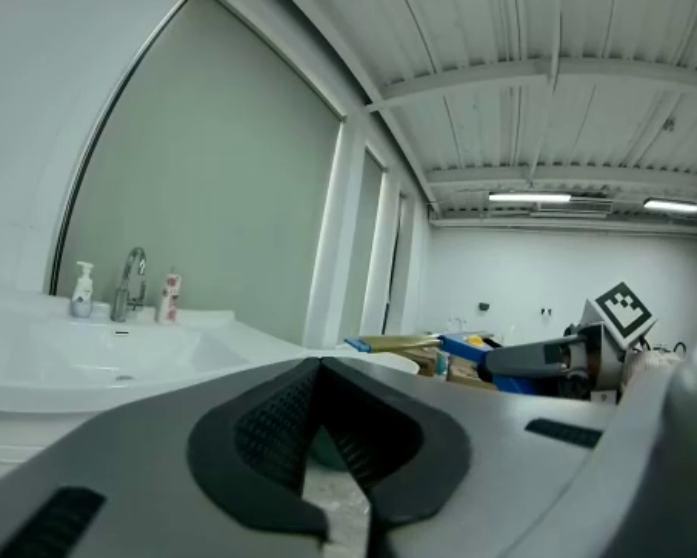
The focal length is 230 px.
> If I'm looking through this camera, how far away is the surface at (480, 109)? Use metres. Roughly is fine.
The camera is 1.7 meters from the surface at (480, 109).
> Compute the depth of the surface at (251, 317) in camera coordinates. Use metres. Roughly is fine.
I'd estimate 1.3 meters.
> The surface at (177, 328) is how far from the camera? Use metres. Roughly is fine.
Looks like 0.7 meters.
